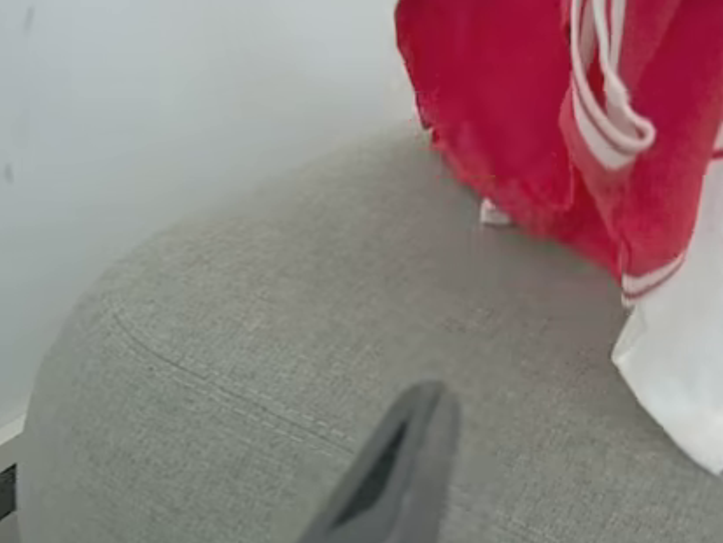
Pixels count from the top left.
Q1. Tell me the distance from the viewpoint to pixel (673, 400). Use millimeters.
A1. 300 millimeters

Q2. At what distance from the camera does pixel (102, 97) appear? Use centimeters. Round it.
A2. 66 centimeters

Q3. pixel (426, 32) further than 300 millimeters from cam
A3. Yes

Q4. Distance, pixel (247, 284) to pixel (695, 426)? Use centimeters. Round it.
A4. 19 centimeters

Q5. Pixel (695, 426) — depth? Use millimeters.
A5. 294 millimeters

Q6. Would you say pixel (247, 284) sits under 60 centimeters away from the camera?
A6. Yes

